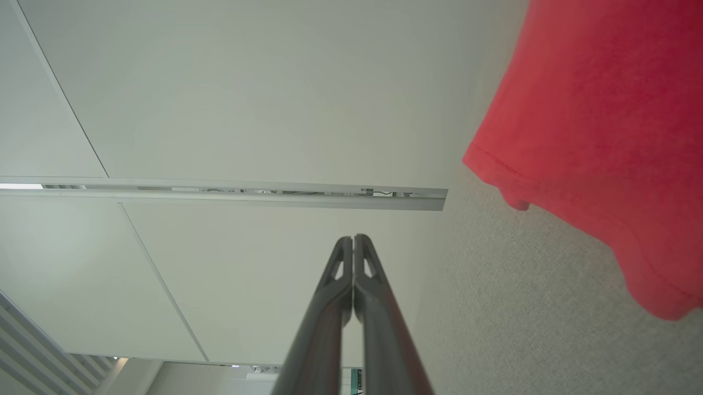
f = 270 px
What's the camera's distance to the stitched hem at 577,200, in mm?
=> Approximately 137 mm.
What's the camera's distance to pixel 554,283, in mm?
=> Approximately 192 mm.
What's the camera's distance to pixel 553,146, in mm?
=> Approximately 138 mm.
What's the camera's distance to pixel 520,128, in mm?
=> Approximately 158 mm.
